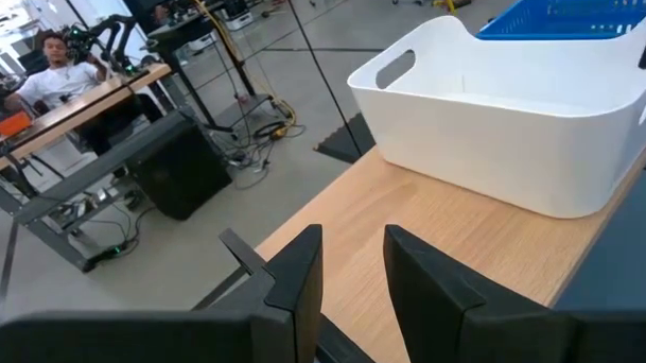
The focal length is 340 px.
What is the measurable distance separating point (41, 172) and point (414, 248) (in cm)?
357.1

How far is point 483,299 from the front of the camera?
0.061 metres

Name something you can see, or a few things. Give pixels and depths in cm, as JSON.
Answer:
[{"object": "table", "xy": [85, 105], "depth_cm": 202.0}]

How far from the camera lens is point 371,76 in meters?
0.296

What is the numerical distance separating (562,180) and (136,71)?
2599mm

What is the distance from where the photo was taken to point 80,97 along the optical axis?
2.215 meters

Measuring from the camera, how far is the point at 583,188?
20.1 cm

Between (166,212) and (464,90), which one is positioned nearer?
(464,90)

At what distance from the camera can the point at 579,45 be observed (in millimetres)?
256

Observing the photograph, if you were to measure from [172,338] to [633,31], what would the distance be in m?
0.312

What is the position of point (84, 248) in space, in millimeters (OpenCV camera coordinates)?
(-1729, 489, 2449)

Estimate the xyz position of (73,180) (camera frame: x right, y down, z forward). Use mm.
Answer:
(-1563, -3, 2123)

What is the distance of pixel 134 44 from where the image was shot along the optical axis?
2494mm

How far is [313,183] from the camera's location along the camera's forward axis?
2.121 metres

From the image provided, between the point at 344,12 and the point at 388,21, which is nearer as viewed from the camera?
the point at 388,21

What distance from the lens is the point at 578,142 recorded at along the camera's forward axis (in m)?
0.182

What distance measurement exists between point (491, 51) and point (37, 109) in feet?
9.866

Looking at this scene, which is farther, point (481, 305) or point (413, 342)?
point (413, 342)
